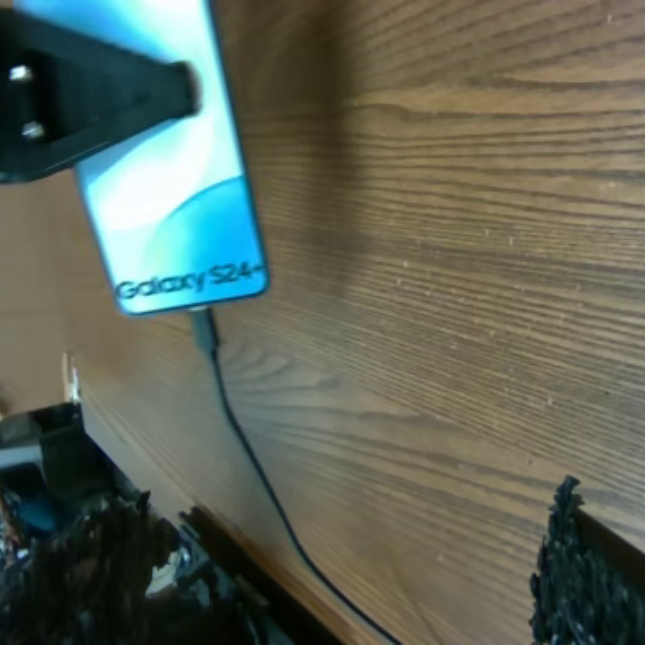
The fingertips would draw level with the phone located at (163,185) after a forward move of 7.2 in.
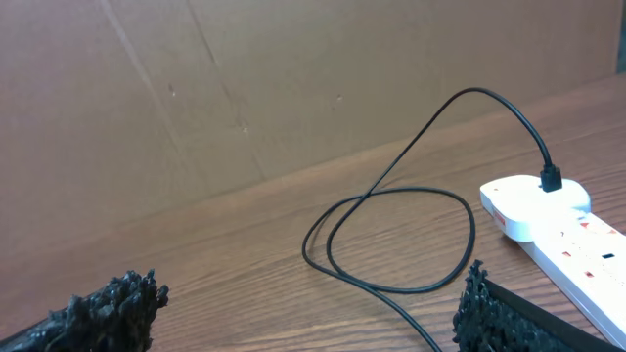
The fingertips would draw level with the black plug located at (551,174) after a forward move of 6.8 in.
